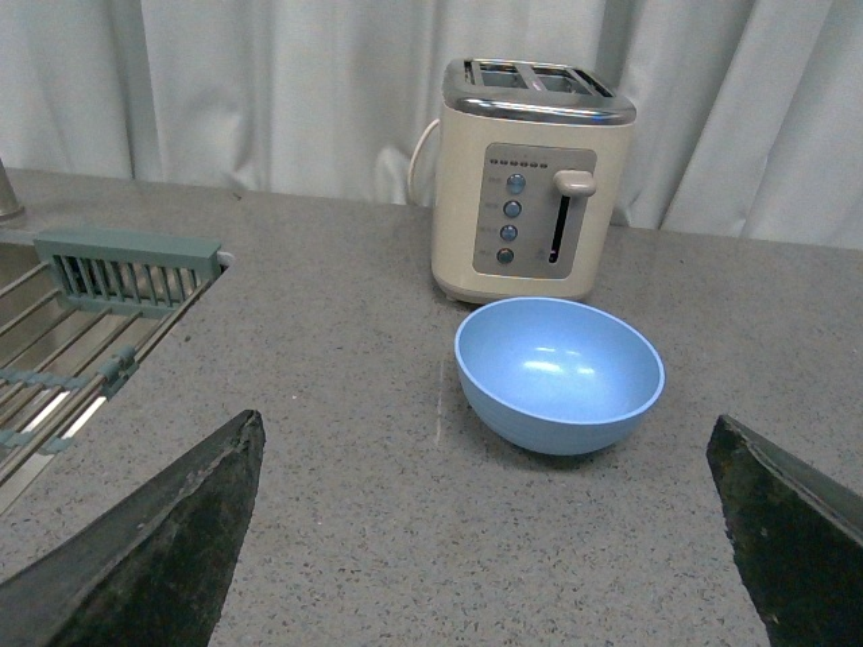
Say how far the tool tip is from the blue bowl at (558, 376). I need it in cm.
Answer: Looks like 32.4cm.
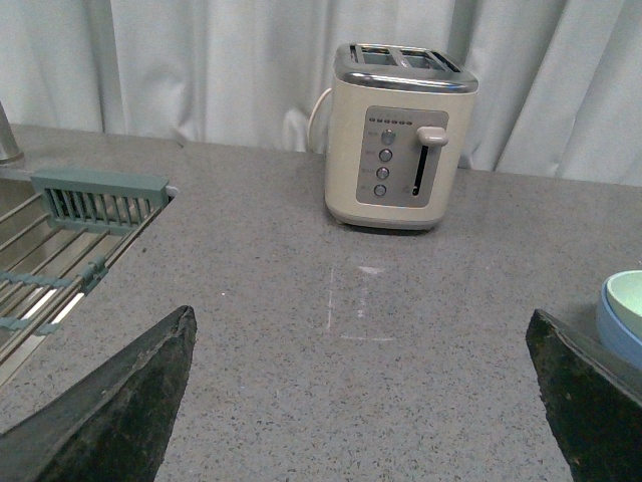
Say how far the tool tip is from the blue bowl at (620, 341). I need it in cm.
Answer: Looks like 30.9cm.
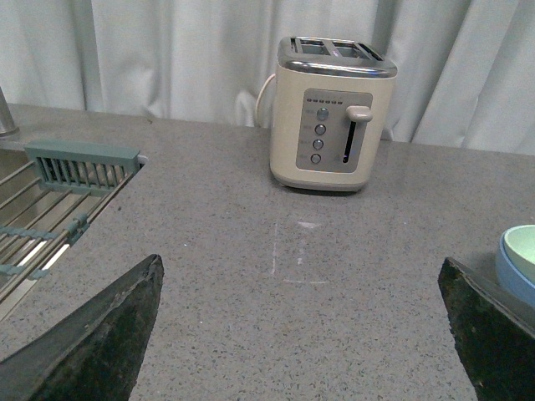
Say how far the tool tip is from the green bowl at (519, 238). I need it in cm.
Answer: Looks like 38.2cm.
